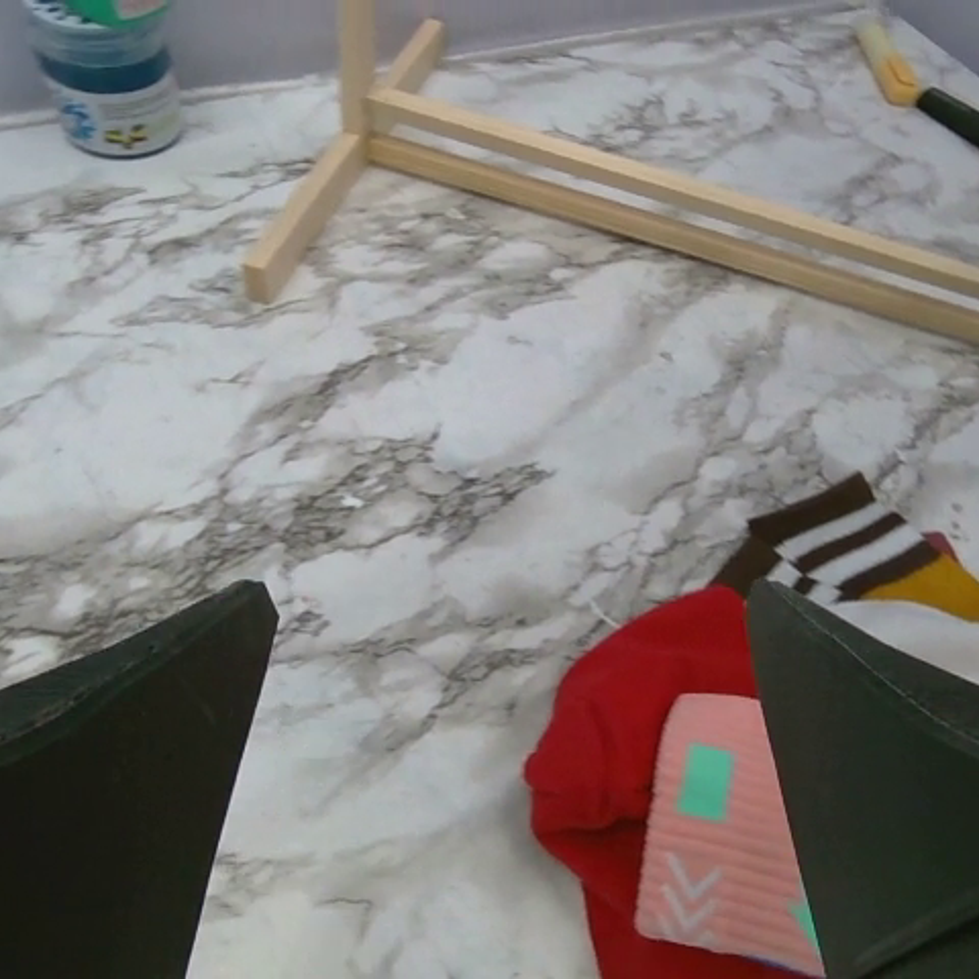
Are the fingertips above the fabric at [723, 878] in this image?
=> Yes.
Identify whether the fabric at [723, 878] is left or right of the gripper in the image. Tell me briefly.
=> To grasp the fabric at [723, 878], the jaws have to slide right.
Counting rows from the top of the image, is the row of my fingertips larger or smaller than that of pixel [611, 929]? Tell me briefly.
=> The row number is smaller for the fingertips.
